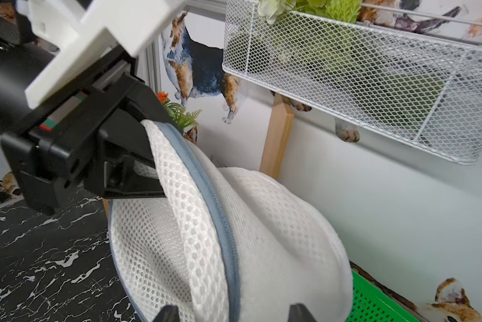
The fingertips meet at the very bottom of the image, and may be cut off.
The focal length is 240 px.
Q: Do the fingers need to come up or go down in the wrist cam's view to aim at the laundry bag at 229,250?
(A) up
(B) down
A: A
Q: In this wrist-cam shot, should you move up or down to point straight at the basket at 433,90?
(A) up
(B) down
A: A
Q: Side offset from my fingertips to the laundry bag at 229,250? Answer in centimeters.
A: 0.3 cm left
Q: In the approach direction, what's the distance between the fingertips and the basket at 433,90?
(A) 150.5 cm
(B) 23.1 cm
(C) 43.1 cm
(D) 80.5 cm
A: B
Q: Does the end effector need a leftward or rightward shift to align with the basket at 433,90?
(A) left
(B) right
A: B
Q: How much does the wrist need to advance for the fingertips to be even with the laundry bag at 229,250? Answer in centimeters.
A: 1.8 cm
